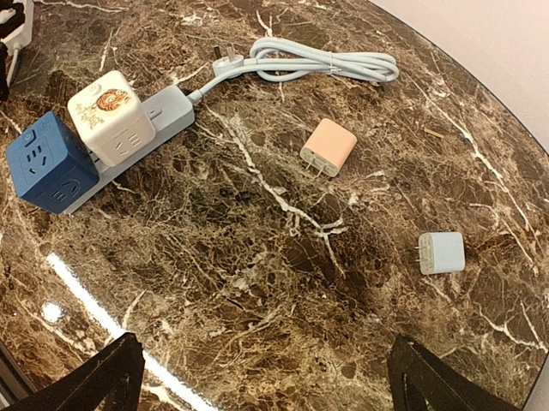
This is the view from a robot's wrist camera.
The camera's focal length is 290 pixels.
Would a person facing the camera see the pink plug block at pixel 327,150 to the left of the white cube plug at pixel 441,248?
no
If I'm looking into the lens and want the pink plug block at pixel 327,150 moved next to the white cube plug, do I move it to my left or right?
left
